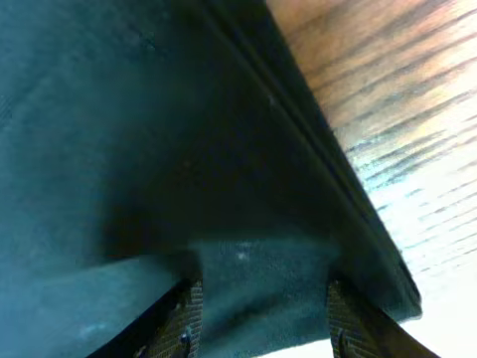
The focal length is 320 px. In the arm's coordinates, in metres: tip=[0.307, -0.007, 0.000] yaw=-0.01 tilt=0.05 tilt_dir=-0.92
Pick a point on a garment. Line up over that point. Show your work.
Garment: at (150, 170)
Where the gripper would land: (262, 280)
Gap right in the image ≈ -0.029 m
Gap up in the image ≈ 0.037 m
Image right, in the arm's axes = (cos(yaw), sin(yaw)) = (cos(-0.01), sin(-0.01)) = (1.000, -0.010)
Image up, in the arm's axes = (-sin(yaw), cos(yaw)) = (0.010, 1.000)
Move = gap right * image right + gap up * image up = -0.029 * (1.000, -0.010) + 0.037 * (0.010, 1.000) = (-0.029, 0.037) m
New position = tip + move = (0.307, -0.007) + (-0.029, 0.037) = (0.278, 0.030) m
Length of the move = sqrt((-0.029)^2 + 0.037^2) = 0.047 m
Lined up already (within 0.02 m)? 0.047 >= 0.02, so no
